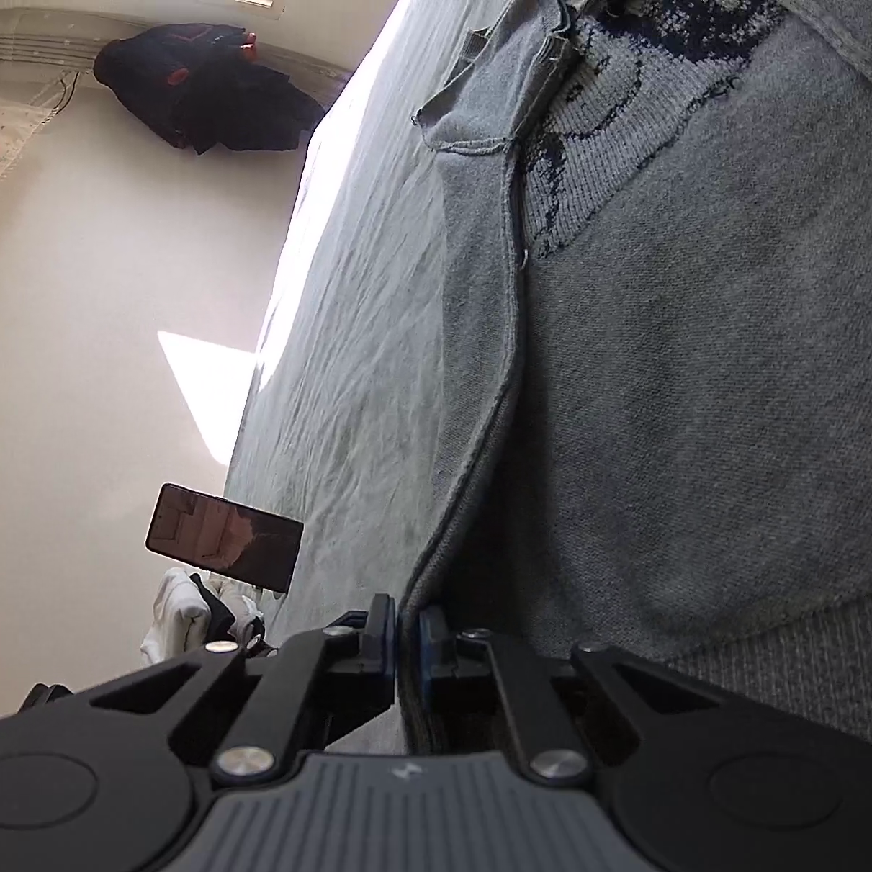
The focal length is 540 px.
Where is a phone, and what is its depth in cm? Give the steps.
Pixel: (224, 538)
Edge pixels: (214, 572), (235, 502)
Size in pixels = √((235 − 214)² + (572 − 502)²) = 73 px
Actual size ≈ 7.6 cm
Depth = focal length × actual size / size in pixels = 540 × 7.6 / 73 = 56.2 cm
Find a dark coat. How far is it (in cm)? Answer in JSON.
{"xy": [212, 87], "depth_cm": 177.7}
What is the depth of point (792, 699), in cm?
8.2
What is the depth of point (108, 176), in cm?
182.9
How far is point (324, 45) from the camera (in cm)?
192.9
